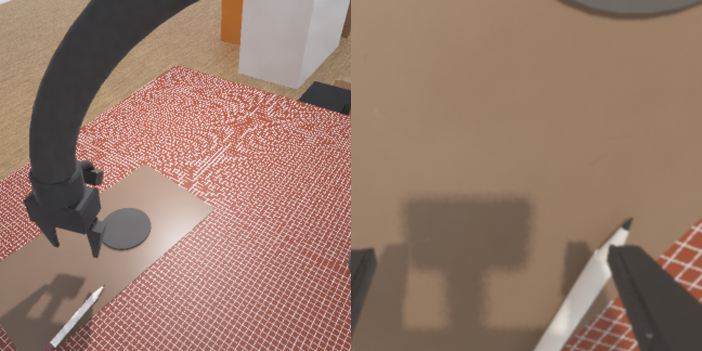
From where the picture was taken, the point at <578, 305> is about 18.1 cm away.
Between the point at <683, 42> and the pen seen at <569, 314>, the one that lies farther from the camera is the pen seen at <569, 314>.
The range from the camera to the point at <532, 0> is 12.9 cm.
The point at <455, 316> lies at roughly 20.0 cm from the camera.
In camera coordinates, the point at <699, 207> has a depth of 16.6 cm.
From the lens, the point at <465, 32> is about 13.3 cm away.
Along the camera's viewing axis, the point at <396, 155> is 15.4 cm out.
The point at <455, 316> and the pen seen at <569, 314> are 5.9 cm apart.
